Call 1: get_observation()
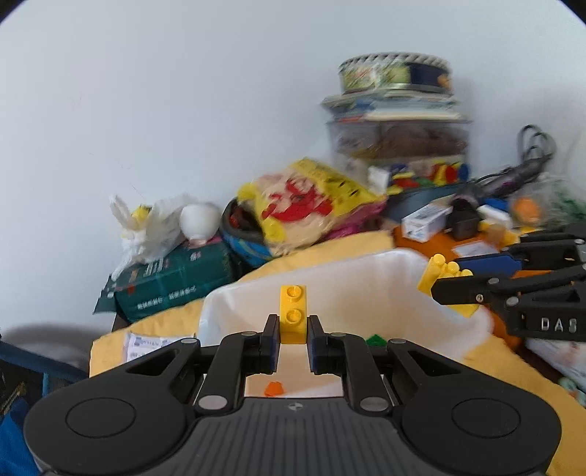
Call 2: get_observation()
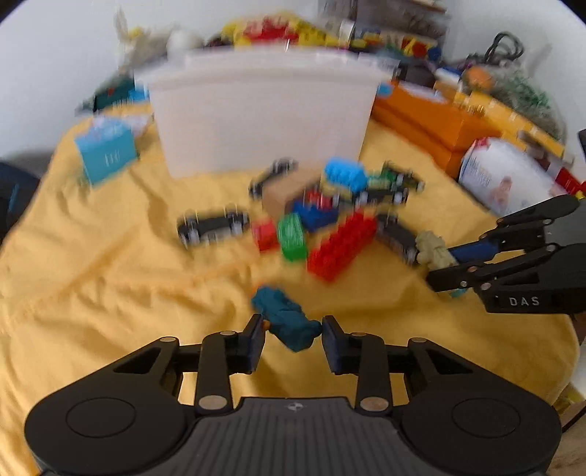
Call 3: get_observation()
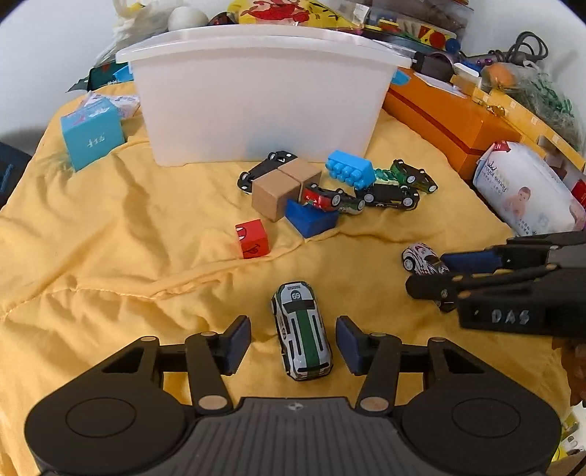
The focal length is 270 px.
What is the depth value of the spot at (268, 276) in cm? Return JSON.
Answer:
{"answer_cm": 19.2}
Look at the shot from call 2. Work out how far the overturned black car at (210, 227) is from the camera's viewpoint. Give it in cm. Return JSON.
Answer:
{"answer_cm": 22.6}
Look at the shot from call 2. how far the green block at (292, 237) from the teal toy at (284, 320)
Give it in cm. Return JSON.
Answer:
{"answer_cm": 9.0}
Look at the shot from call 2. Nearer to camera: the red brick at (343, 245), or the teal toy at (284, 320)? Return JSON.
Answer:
{"answer": "teal toy"}
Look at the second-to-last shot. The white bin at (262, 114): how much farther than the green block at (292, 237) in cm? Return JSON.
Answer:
{"answer_cm": 3.6}
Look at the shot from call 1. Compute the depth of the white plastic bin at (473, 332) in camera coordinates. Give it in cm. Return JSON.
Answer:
{"answer_cm": 20.1}
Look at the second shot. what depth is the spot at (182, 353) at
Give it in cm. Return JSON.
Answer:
{"answer_cm": 8.8}
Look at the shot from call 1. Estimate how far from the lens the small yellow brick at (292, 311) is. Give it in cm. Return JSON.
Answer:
{"answer_cm": 13.3}
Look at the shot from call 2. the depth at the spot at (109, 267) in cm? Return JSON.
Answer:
{"answer_cm": 20.5}
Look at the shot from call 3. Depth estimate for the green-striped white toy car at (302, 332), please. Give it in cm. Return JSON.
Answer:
{"answer_cm": 14.8}
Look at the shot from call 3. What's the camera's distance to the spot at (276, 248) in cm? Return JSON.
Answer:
{"answer_cm": 20.8}
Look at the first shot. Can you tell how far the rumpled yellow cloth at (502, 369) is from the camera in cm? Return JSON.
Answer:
{"answer_cm": 26.6}
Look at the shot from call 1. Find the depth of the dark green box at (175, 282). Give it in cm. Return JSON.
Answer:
{"answer_cm": 50.4}
